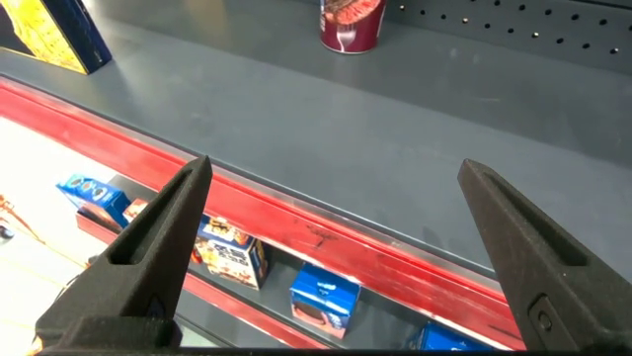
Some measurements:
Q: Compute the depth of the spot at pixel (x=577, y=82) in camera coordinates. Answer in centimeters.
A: 38.0
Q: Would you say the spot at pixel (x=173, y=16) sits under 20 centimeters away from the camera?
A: No
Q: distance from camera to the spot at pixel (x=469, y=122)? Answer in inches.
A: 12.8
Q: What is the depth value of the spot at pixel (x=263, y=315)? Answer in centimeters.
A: 55.6
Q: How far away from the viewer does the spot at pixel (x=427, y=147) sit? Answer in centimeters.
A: 30.1
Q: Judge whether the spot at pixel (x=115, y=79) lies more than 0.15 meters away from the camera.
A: Yes
